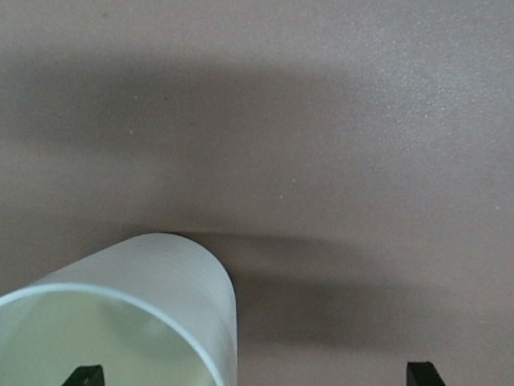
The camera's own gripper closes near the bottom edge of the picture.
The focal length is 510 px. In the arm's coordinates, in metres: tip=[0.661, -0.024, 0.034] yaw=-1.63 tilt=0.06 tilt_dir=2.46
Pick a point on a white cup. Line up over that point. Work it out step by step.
White cup: pixel (164, 353)
Where the gripper would land: (255, 370)
Offset right in the picture ≈ -0.039 m
Offset up in the picture ≈ -0.012 m, ignoring height (the point only appears above the landing spot because of the viewpoint)
Picture right, in the arm's axes = (cos(yaw), sin(yaw)) = (cos(-1.63), sin(-1.63)) = (-0.059, -0.998)
Picture up, in the arm's axes = (-sin(yaw), cos(yaw)) = (0.998, -0.059)
Move = offset right * picture right + offset up * picture up = -0.039 * (-0.059, -0.998) + (-0.012) * (0.998, -0.059) = (-0.010, 0.040) m
Target = tip + move = (0.661, -0.024) + (-0.010, 0.040) = (0.651, 0.016) m
Length of the move = sqrt((-0.010)^2 + 0.040^2) = 0.041 m
Lined up before moving (within 0.02 m)? 0.041 >= 0.02, so no
